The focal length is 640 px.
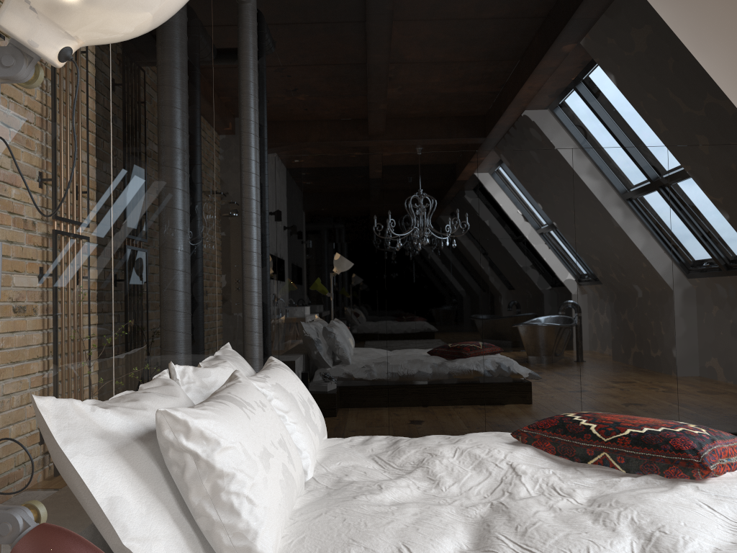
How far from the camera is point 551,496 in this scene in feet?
6.42

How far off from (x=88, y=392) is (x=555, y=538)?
1.37 metres

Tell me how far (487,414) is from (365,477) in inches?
94.5

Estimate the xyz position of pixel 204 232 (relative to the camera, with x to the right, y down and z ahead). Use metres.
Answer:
(-0.85, -0.22, 3.30)

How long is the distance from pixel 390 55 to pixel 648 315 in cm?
254

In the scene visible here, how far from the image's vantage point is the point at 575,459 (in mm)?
2308

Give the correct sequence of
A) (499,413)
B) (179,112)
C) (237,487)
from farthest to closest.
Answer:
1. (499,413)
2. (179,112)
3. (237,487)

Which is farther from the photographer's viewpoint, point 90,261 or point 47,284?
point 90,261

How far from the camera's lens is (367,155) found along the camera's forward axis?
444 centimetres

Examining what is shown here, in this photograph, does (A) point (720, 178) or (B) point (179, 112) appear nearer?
(B) point (179, 112)

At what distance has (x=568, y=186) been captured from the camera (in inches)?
174

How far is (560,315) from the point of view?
173 inches

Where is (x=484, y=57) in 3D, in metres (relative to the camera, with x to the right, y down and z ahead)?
(0.81, -1.53, 4.47)

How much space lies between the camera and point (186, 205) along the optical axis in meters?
2.97

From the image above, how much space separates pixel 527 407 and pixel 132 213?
3.06 meters

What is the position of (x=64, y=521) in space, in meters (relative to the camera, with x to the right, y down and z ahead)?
(-0.70, 0.56, 1.47)

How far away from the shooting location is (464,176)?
4435mm

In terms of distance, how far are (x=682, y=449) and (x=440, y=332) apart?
7.99ft

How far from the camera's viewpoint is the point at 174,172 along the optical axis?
2809 mm

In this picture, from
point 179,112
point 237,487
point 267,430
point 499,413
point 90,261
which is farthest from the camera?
point 499,413

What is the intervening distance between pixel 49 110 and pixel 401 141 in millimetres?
2980

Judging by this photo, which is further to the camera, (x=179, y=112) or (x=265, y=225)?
(x=265, y=225)

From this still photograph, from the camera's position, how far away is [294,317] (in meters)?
4.41
